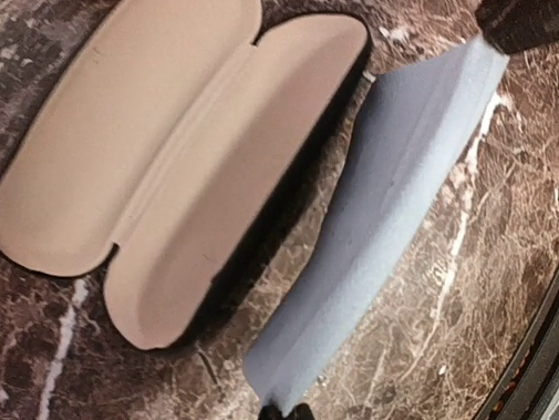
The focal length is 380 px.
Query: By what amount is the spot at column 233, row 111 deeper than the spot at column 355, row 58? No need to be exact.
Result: 36 millimetres
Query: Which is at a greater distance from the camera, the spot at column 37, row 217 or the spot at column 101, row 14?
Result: the spot at column 101, row 14
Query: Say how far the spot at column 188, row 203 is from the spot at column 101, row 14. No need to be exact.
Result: 113 millimetres
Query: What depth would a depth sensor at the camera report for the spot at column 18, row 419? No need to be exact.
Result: 142 millimetres
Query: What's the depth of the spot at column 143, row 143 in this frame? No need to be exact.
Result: 151 millimetres
